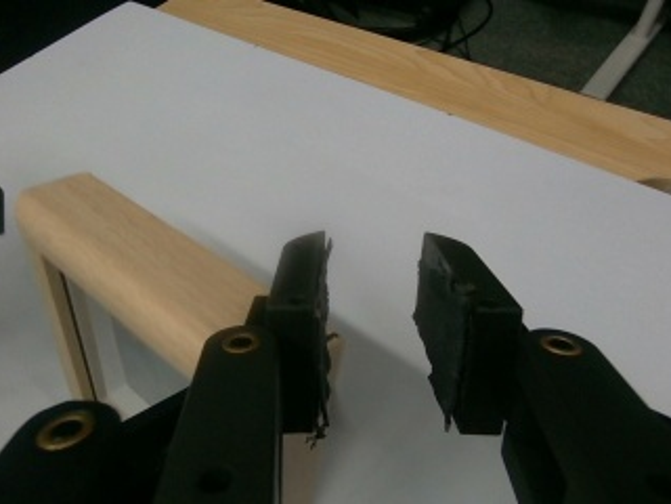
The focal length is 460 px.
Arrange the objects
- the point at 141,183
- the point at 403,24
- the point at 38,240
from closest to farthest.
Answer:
the point at 38,240, the point at 141,183, the point at 403,24

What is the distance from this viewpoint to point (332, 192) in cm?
30.1

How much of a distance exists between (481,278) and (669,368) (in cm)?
19.2

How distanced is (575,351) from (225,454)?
54 mm

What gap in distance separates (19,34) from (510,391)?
66.8 centimetres

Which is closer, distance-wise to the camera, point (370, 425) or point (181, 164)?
point (370, 425)

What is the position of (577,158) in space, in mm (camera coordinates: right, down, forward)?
(170, -66, 321)

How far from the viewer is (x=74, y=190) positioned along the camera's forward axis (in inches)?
6.11

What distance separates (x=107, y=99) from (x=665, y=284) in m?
0.430

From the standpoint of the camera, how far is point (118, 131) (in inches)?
14.37

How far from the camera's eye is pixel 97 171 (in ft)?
1.111

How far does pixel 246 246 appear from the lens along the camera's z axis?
281 millimetres

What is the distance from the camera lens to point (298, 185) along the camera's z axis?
12.11 inches

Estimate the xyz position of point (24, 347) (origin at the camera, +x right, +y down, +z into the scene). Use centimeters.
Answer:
(-17.7, 5.4, 25.3)

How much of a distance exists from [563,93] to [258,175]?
25.0 centimetres

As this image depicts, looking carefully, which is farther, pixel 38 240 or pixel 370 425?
pixel 370 425

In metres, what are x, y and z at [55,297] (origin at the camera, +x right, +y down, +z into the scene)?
(-0.102, 0.016, 0.163)

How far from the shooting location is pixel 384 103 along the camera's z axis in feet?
1.146

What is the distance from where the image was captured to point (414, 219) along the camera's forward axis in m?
0.280

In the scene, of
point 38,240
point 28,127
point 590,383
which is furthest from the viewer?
point 28,127

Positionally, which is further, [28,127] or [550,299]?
[28,127]

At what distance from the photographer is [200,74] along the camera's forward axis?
1.315ft

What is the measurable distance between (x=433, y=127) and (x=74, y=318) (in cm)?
25.7
